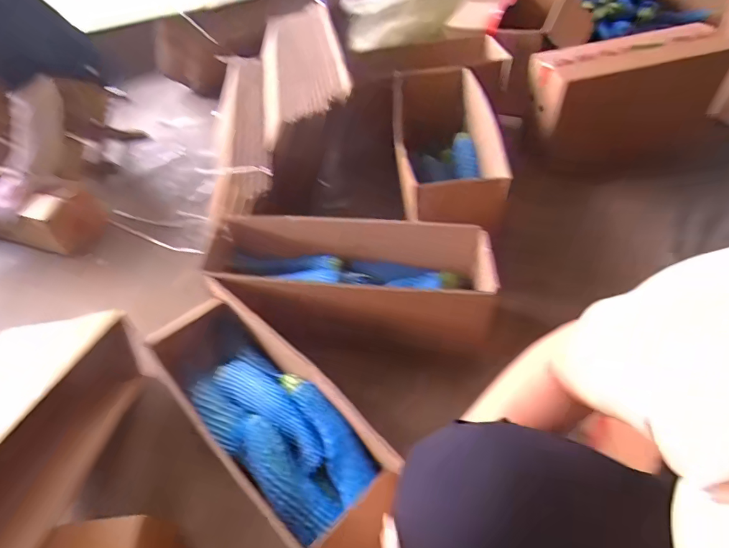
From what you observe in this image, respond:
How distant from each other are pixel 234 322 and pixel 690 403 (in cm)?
72.3

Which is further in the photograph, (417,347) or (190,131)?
(190,131)

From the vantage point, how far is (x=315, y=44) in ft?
3.997

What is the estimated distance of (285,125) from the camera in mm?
912

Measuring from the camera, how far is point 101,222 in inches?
47.85

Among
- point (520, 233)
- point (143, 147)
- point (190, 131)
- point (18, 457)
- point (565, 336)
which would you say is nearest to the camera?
point (565, 336)

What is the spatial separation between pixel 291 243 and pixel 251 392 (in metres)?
0.325

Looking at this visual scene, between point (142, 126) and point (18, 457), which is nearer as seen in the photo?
point (18, 457)

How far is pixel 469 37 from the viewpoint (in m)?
1.241

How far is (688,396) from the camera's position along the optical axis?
0.263 metres

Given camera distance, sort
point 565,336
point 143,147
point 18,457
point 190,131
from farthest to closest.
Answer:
point 190,131 > point 143,147 > point 18,457 > point 565,336

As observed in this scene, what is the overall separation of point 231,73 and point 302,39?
233 millimetres

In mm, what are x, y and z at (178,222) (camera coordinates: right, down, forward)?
(-520, -143, 1193)

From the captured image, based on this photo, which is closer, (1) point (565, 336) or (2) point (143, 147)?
(1) point (565, 336)

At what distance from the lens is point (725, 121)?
1.072m

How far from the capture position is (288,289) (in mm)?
779

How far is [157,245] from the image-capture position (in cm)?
114.0

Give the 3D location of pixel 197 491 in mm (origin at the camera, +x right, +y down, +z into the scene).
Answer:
(-293, 381, 751)

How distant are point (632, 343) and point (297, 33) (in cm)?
121.0

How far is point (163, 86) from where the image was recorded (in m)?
1.596

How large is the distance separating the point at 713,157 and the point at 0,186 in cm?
179.8

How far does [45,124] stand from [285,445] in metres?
1.028

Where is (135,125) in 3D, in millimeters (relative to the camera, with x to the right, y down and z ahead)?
(-769, -499, 1438)
